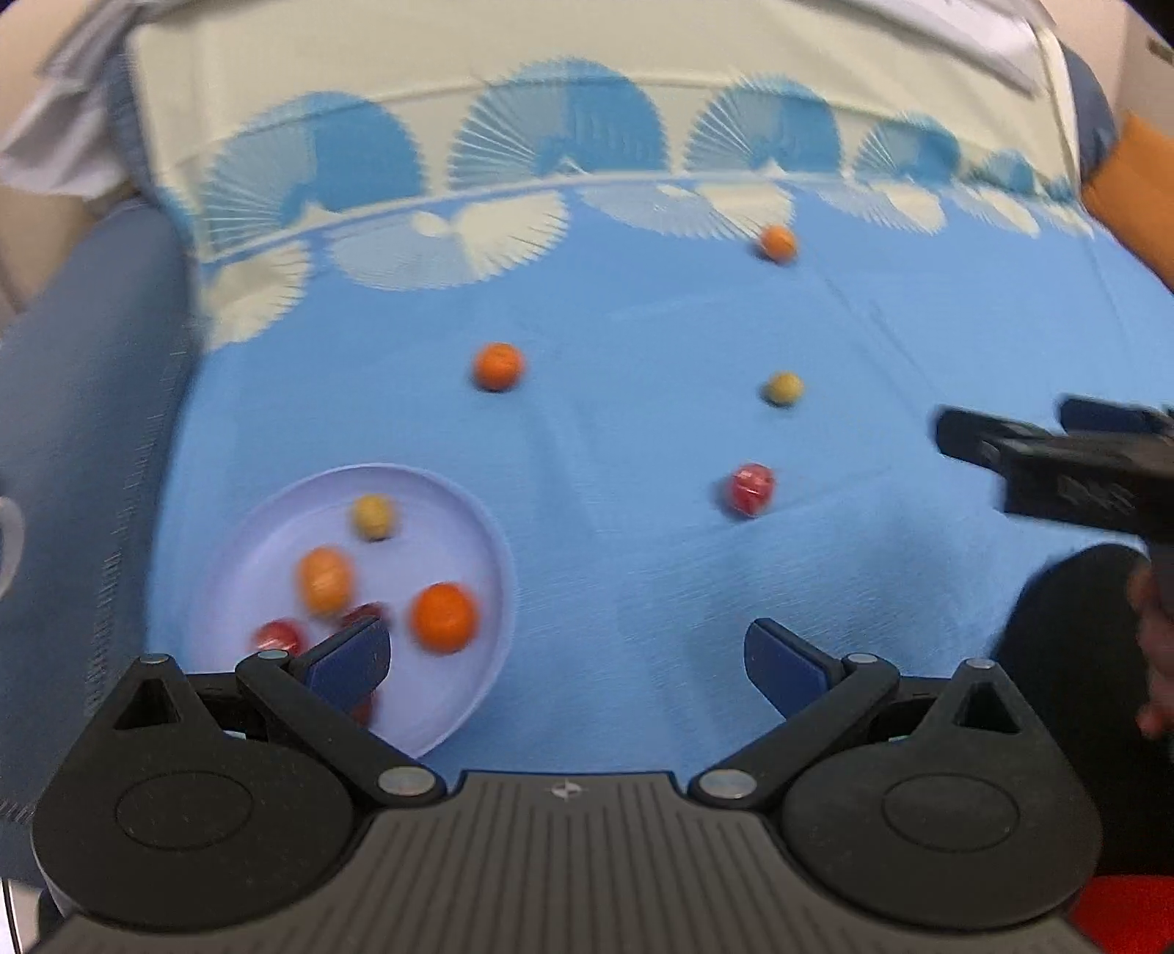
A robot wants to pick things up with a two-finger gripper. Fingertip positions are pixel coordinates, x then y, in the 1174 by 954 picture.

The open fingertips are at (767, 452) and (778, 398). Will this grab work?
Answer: No

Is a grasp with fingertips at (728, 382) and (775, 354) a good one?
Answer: No

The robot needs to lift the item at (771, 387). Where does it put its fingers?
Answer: [[767, 371], [801, 415]]

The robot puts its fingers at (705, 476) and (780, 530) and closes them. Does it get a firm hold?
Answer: Yes

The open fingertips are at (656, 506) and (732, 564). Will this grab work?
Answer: No

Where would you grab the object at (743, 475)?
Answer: [[712, 484], [784, 509]]

